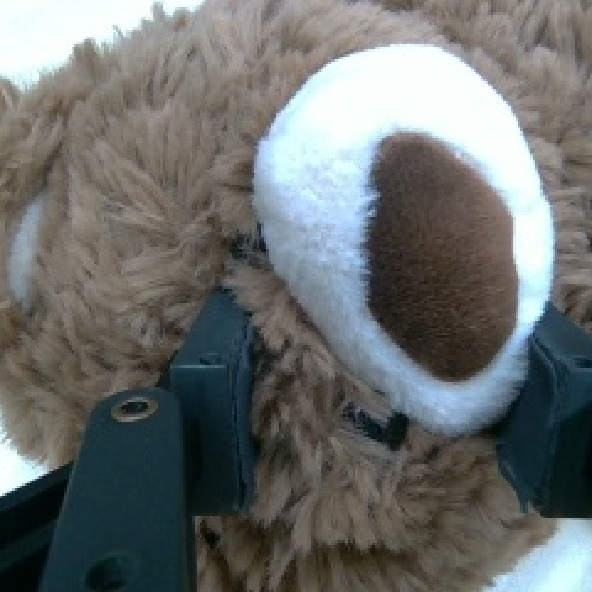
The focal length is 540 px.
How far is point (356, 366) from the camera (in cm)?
9.1
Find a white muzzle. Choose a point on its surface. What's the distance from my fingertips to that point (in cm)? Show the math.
Where the fingertips would meet: at (374, 327), depth ≈ 11.2 cm
White muzzle: at (346, 247), depth ≈ 8.7 cm
Forward = object depth − fingertip depth = 8.7 − 11.2 = -2.5 cm
Right of the fingertips ≈ -0.7 cm
Down from the fingertips ≈ -1.4 cm
Straight-line distance = √(forward² + right² + down²) = √((-2.5)² + (-0.7)² + (-1.4)²) = 2.9 cm
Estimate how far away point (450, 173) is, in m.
0.086
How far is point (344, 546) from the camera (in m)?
0.094
